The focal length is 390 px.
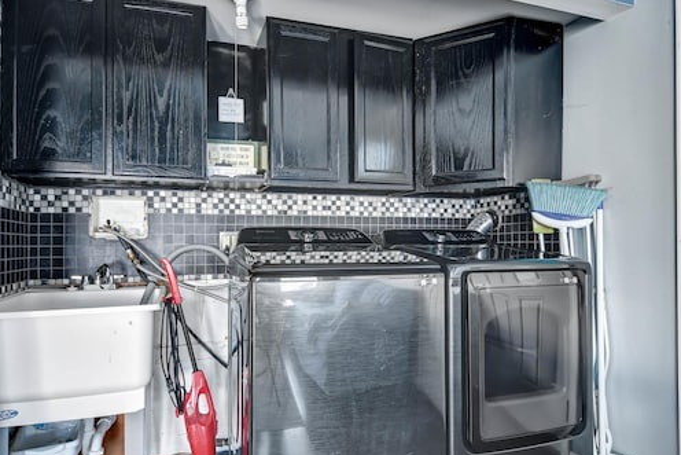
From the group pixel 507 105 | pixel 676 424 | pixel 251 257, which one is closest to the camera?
pixel 251 257

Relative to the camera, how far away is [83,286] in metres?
1.86

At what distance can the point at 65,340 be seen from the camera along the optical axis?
4.00 feet

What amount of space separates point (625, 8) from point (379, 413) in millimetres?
2086

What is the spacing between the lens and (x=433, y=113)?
7.69 ft

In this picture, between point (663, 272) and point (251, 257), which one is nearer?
point (251, 257)

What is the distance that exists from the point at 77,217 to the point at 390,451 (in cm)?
186

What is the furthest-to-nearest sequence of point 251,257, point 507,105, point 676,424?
point 507,105 > point 676,424 > point 251,257

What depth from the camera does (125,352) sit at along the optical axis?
1.30 m

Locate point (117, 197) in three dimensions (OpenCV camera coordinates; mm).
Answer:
(-1212, -164, 2008)

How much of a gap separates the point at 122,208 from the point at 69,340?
963 mm

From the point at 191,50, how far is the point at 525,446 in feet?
7.36

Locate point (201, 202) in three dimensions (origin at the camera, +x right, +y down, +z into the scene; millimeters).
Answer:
(-815, -144, 2194)

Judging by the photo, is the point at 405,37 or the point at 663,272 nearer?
the point at 663,272

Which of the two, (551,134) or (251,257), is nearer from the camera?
(251,257)

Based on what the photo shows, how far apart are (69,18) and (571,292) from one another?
8.11 ft

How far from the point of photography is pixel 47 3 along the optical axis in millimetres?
1626

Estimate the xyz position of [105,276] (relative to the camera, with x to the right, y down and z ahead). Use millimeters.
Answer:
(-1215, 254, 1902)

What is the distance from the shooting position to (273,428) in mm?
1201

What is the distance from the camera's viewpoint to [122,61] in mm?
1746

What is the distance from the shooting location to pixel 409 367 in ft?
4.50

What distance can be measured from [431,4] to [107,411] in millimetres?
2277

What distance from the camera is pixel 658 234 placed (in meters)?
1.78
